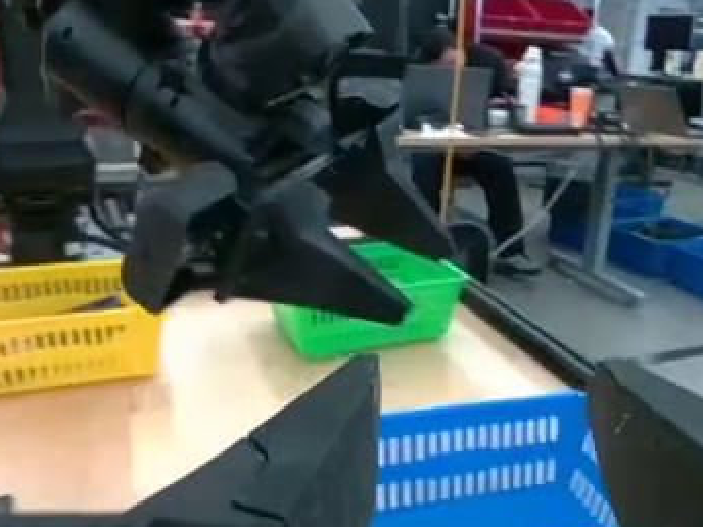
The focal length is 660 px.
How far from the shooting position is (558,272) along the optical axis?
9.844 feet

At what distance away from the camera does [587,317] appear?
251.1cm

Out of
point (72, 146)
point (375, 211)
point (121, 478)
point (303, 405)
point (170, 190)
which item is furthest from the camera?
point (72, 146)

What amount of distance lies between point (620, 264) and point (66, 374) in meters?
2.940

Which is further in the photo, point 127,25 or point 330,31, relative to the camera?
point 127,25

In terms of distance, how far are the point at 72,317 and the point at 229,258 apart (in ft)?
0.770

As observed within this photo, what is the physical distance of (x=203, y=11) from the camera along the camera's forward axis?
0.311 meters

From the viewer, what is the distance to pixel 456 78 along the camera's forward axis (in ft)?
7.065

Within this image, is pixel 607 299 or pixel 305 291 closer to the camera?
pixel 305 291

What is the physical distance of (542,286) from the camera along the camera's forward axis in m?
2.823

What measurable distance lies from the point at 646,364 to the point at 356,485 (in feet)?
7.563

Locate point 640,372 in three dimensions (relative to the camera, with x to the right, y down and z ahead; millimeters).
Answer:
(42, 16, 93)

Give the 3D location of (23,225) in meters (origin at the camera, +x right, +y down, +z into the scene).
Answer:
(-0.273, -0.031, 0.588)

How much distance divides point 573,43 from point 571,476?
325.1 centimetres

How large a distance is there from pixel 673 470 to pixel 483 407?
27.2cm

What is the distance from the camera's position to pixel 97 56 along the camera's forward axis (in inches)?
11.79

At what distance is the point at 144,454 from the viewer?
400mm

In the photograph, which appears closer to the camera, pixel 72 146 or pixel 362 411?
pixel 362 411

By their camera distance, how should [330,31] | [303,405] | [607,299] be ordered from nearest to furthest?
1. [303,405]
2. [330,31]
3. [607,299]

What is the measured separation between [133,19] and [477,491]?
279 millimetres

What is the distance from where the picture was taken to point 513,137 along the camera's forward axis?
2247mm

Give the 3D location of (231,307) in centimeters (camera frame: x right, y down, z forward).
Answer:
(-10.5, 4.0, 61.2)

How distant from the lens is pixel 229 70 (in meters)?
0.288
